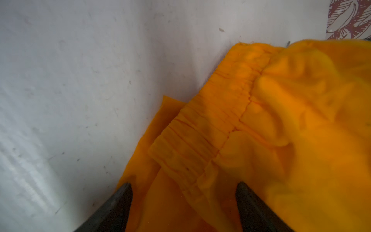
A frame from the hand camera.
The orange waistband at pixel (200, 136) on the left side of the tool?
nope
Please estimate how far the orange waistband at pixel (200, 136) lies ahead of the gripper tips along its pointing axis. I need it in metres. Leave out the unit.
0.019
